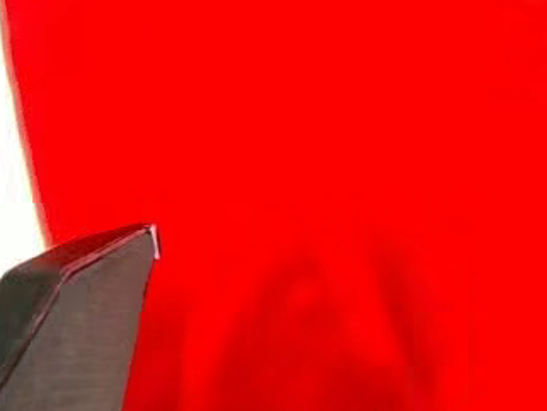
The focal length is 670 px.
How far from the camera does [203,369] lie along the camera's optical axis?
0.145 metres

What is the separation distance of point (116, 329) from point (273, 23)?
10.8cm

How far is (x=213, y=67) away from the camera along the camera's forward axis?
0.173 metres

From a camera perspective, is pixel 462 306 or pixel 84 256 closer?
pixel 84 256

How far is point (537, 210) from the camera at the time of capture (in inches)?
5.88

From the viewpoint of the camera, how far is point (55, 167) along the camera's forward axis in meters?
0.172

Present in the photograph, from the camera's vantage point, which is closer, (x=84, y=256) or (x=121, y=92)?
(x=84, y=256)

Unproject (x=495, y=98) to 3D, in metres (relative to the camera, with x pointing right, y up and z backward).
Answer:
(0.055, 0.027, -0.160)

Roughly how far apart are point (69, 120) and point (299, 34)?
0.062 metres

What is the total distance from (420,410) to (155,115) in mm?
94

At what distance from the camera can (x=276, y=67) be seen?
0.559 ft

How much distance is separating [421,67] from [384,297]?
6.0 centimetres

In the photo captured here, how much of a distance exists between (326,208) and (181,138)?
0.133 feet

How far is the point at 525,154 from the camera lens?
154mm

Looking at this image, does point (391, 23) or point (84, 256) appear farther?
point (391, 23)

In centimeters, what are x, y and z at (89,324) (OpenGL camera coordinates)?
(-2.1, -1.4, -8.1)

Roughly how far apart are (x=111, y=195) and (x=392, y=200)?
6.7 cm

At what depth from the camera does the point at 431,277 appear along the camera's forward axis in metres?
0.147

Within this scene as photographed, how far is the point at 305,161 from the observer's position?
6.31 inches

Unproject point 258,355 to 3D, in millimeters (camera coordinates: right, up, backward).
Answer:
(-3, -32, -145)

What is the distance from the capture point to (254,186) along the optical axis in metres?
0.160
